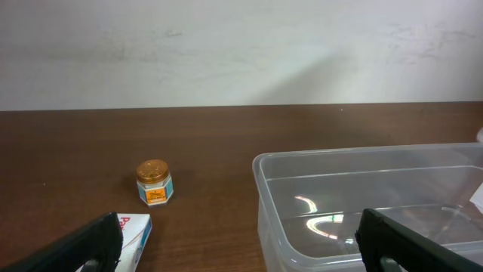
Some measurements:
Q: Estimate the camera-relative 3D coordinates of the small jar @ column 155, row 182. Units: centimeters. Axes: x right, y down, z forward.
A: (-10.9, 5.7, 30.5)
